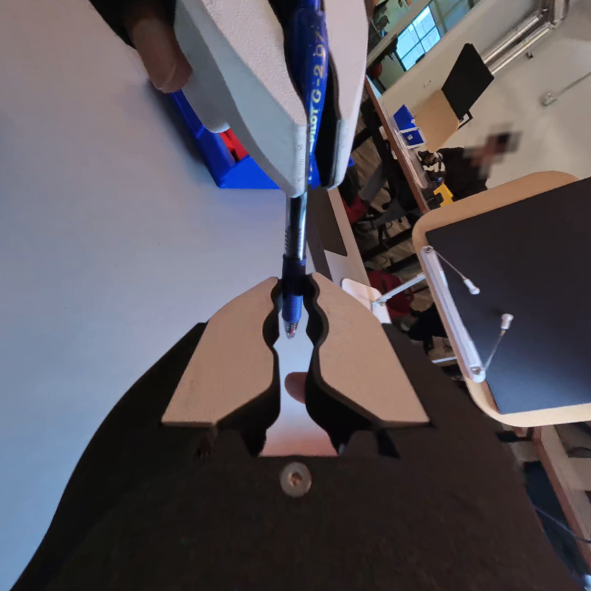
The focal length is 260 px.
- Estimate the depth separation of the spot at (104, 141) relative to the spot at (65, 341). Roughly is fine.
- 81 millimetres
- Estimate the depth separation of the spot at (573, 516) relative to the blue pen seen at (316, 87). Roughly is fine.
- 991 millimetres
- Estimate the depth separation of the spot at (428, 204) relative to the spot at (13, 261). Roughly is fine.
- 1462 millimetres
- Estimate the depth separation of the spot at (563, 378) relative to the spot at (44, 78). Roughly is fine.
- 75 millimetres
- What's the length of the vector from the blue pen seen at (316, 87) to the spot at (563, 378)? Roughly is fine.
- 447 millimetres
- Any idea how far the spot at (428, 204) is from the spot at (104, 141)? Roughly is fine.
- 1777 millimetres
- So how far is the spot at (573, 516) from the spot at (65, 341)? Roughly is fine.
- 1820 millimetres
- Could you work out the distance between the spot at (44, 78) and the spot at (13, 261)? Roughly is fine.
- 200 millimetres
